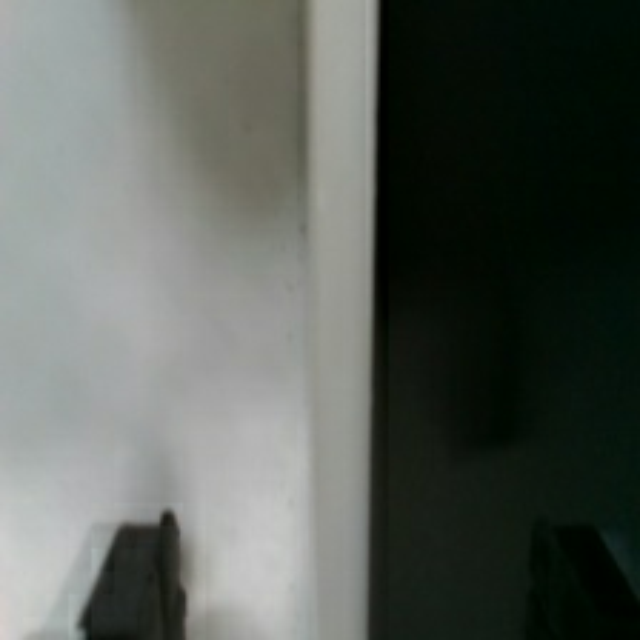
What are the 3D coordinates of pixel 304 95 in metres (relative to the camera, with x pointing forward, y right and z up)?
(0.072, -0.003, 0.020)

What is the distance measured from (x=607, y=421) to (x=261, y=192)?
79mm

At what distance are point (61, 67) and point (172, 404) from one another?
35 millimetres

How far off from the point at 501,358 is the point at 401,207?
0.028m

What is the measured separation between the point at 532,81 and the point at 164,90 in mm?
64

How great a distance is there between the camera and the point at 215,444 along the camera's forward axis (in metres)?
0.084

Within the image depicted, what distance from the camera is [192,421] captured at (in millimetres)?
82

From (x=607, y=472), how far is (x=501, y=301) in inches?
1.44

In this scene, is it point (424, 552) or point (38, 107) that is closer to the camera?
point (38, 107)

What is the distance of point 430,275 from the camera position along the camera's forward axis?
3.43 inches

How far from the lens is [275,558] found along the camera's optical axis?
3.54 inches

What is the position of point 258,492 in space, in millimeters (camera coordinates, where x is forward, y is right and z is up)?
(86, -13, -19)

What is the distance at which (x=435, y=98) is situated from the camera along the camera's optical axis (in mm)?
81

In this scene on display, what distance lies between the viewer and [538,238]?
0.290 feet

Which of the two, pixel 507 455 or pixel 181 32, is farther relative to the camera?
pixel 507 455

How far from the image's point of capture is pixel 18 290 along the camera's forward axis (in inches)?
2.91

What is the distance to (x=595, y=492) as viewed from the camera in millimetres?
101

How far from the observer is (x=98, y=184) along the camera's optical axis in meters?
0.072

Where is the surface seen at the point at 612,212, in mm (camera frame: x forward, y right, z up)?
(89, 57, 11)

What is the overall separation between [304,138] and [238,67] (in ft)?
0.039
